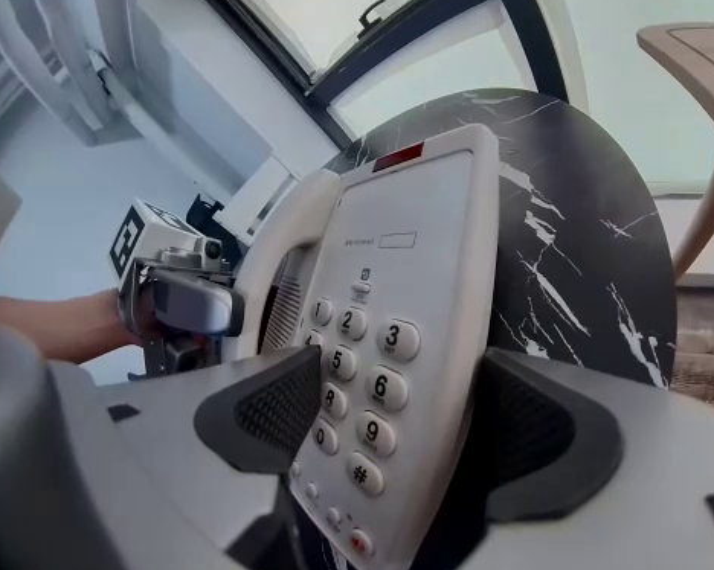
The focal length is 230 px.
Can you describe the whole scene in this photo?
A white corded desk phone with numbered buttons sits between the two dark-padded jaws of a gripper, over a round black table with white veining. At the left, a person's arm reaches in with another device carrying a black-and-white square marker, next to the phone's handset. Pale walls, a dark-framed glass panel and part of a wooden piece of furniture are visible around them.
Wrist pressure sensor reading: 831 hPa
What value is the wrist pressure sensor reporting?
The wrist pressure sensor is reporting 831 hPa.
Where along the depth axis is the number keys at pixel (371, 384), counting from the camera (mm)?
89
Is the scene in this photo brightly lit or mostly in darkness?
The scene is brightly lit, with pale light in the background.
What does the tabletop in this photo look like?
It is round and black with white marble-like veins.
